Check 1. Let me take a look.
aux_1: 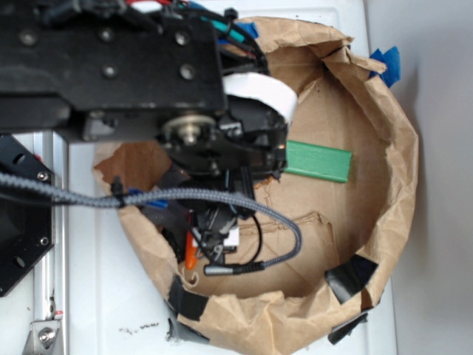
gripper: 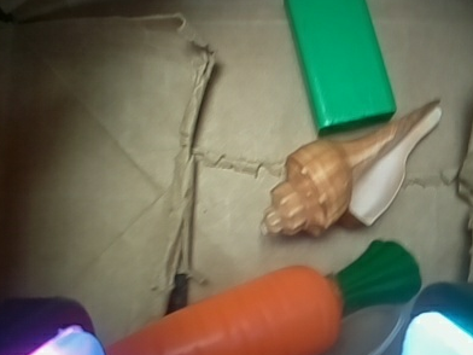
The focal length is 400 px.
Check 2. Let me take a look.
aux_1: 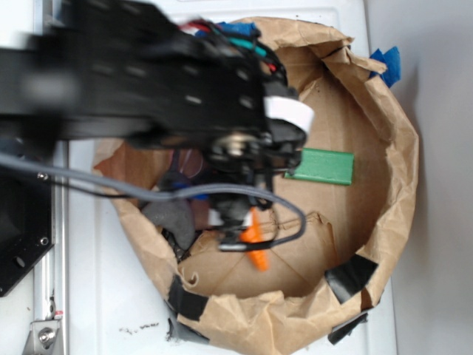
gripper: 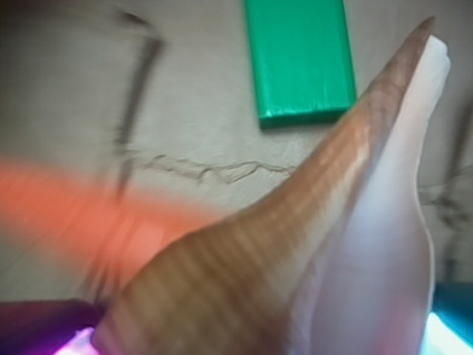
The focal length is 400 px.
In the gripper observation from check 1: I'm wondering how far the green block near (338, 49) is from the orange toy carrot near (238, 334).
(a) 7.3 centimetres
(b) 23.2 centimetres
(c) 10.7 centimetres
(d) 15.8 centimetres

c

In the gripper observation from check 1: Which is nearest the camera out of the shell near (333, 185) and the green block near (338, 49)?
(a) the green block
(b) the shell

b

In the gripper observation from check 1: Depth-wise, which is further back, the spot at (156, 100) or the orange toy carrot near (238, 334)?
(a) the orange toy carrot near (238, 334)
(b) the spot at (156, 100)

b

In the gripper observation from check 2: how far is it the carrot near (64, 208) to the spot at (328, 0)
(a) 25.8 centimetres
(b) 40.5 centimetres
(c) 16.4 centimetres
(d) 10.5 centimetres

d

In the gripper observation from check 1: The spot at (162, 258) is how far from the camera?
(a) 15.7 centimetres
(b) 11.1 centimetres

a

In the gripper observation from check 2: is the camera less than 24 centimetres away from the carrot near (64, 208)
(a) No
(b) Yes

b

